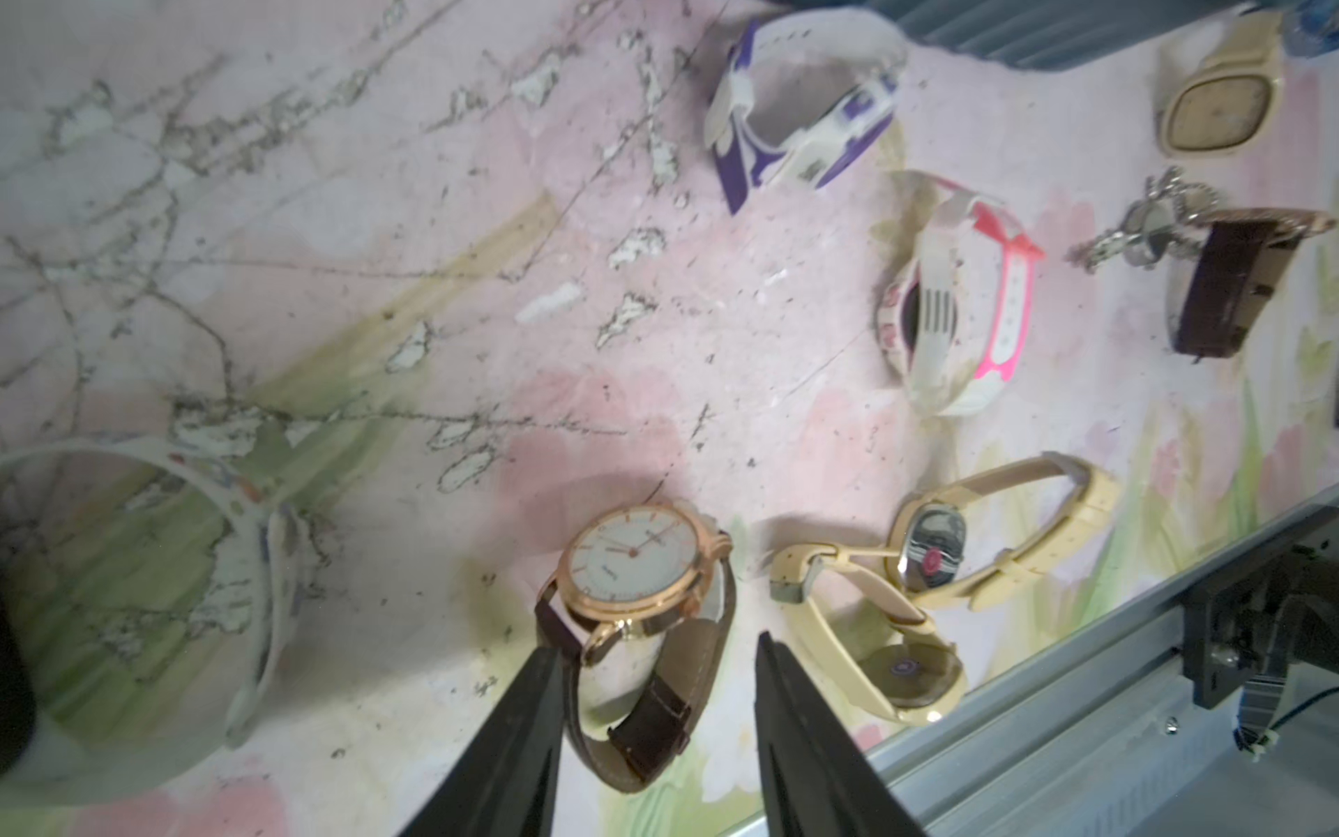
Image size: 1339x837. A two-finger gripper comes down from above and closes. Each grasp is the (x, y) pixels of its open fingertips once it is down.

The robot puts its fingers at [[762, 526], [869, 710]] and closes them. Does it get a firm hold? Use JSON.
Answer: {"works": true}

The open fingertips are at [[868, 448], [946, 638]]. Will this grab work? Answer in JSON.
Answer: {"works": false, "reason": "slips"}

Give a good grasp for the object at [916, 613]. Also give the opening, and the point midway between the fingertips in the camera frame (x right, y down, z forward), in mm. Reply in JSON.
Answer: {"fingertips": [[790, 686], [895, 548]], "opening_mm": 60, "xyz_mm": [66, 68, 165]}

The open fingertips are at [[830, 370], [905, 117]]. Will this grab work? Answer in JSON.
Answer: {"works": false, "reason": "misses"}

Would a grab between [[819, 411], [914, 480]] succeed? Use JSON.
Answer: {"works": false, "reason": "misses"}

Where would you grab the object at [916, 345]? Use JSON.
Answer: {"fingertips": [[902, 430], [944, 183]]}

